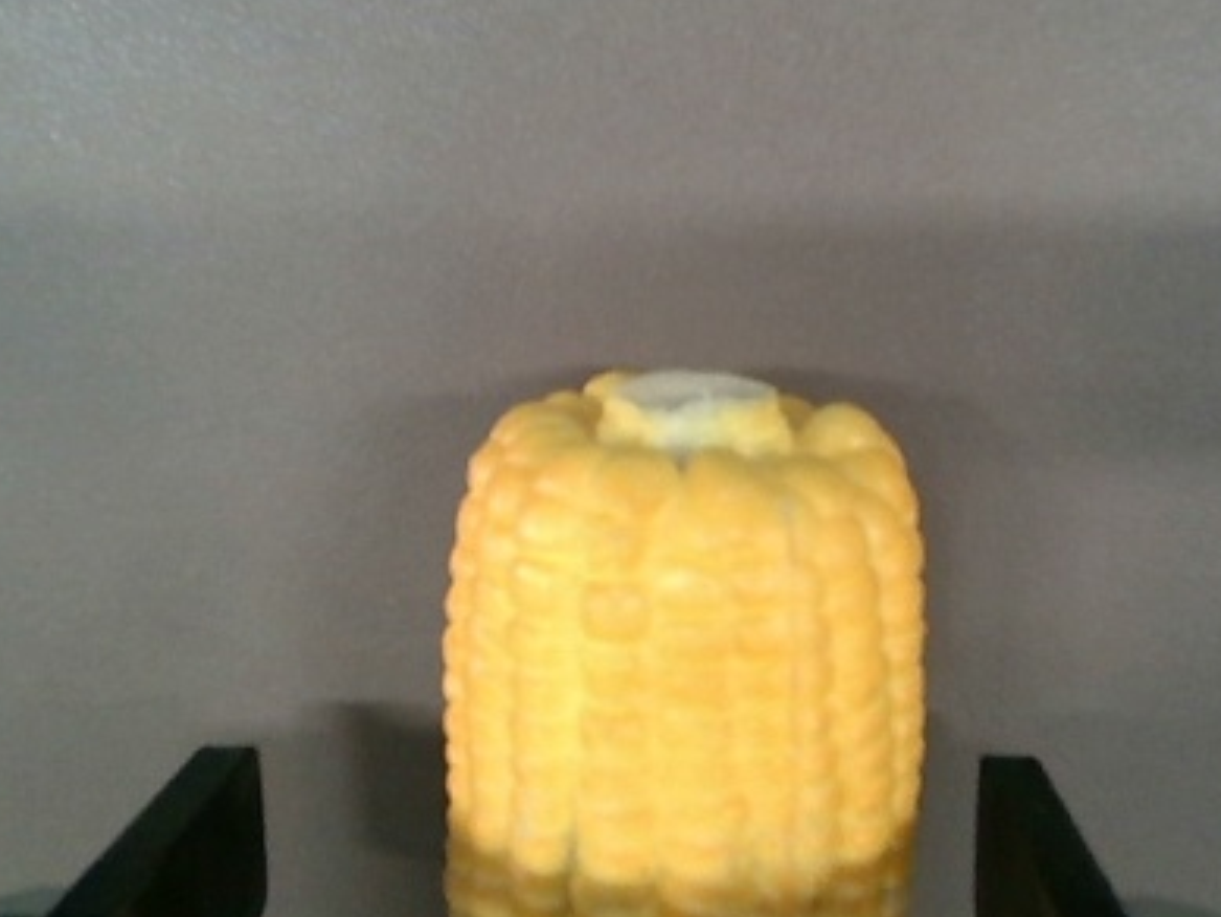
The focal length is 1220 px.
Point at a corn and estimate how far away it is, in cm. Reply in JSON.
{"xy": [685, 698], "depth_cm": 11.2}
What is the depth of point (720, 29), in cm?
14.4
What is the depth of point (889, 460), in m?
0.128
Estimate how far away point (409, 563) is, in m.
0.154
